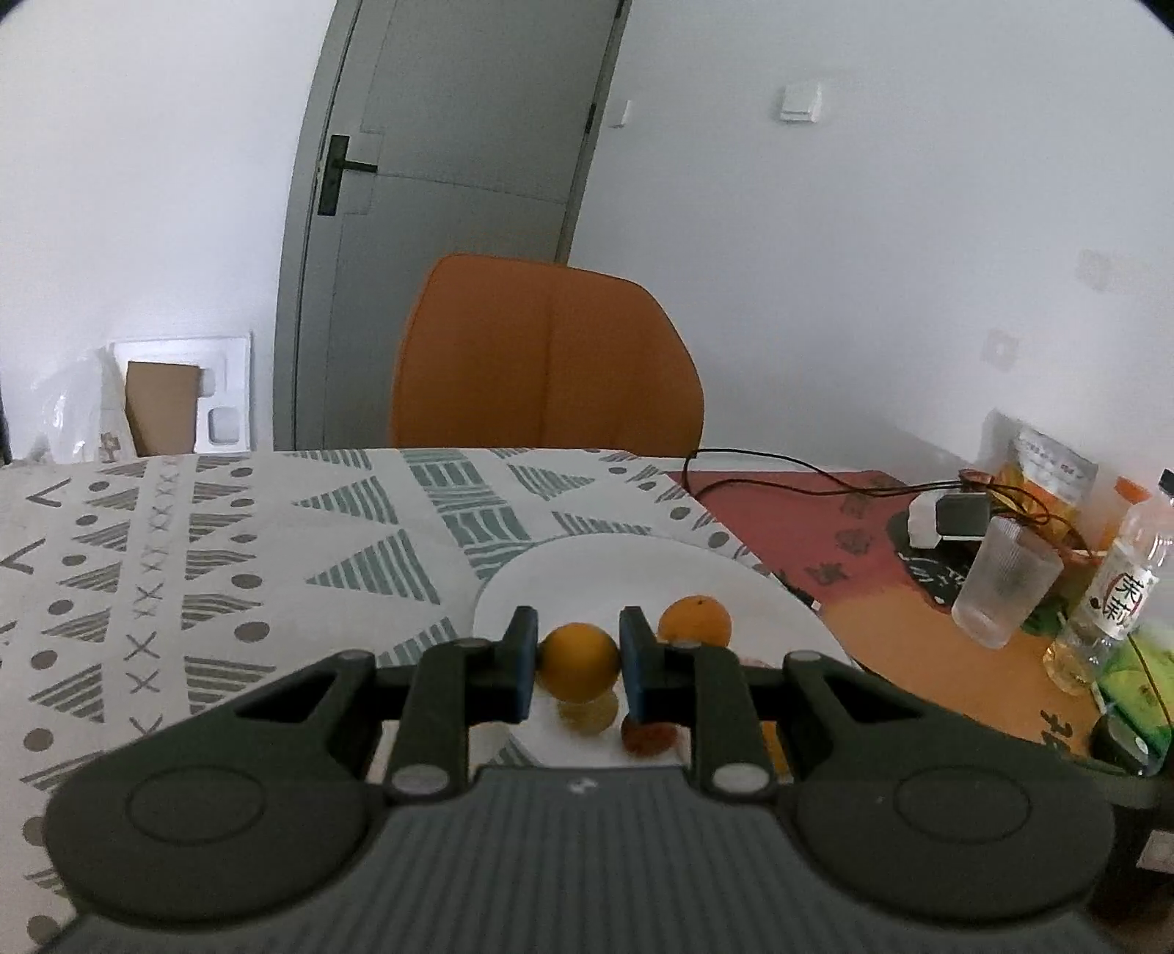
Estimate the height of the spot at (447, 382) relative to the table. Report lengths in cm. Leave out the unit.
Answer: 0.0
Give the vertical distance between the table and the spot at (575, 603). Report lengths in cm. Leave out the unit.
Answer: 1.5
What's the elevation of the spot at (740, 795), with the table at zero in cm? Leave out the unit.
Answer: 15.3
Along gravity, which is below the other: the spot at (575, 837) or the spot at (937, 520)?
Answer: spot at (937, 520)
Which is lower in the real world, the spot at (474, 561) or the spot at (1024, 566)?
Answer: spot at (474, 561)
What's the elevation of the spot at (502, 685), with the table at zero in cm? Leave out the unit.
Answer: 12.9
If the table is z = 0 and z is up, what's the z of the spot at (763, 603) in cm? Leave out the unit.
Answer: 2.8
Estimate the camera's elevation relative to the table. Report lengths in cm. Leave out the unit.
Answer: 20.6
